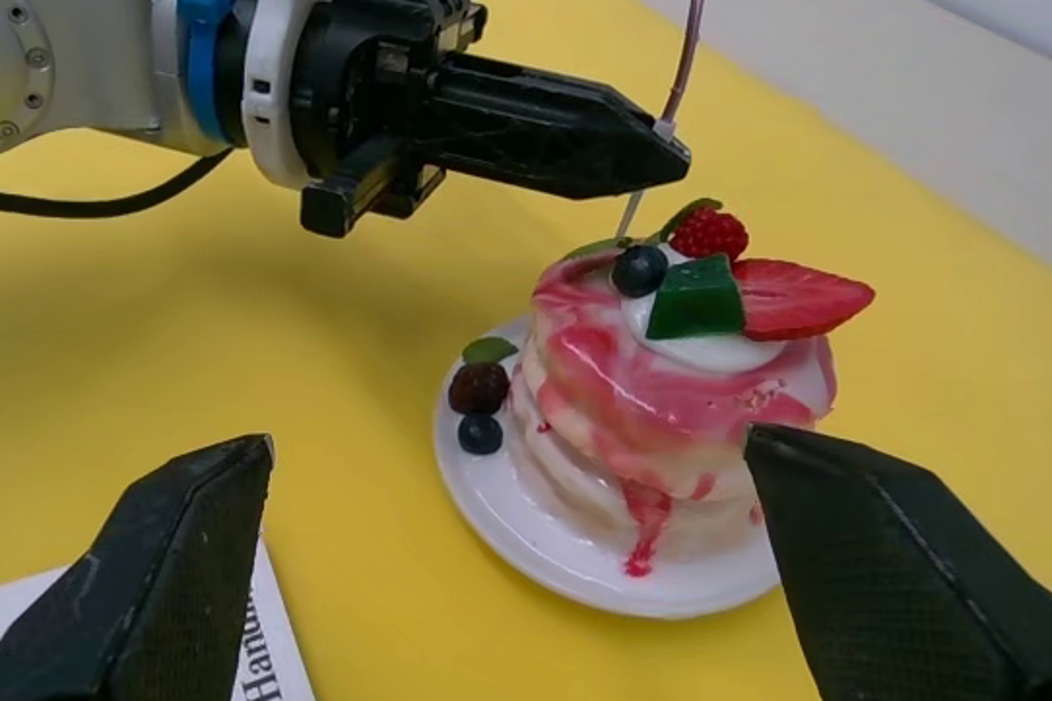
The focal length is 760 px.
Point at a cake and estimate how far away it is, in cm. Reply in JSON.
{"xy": [668, 342], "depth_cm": 19.1}
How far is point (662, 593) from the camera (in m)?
0.213
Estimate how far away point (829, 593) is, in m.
0.082
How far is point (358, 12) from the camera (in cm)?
19.7
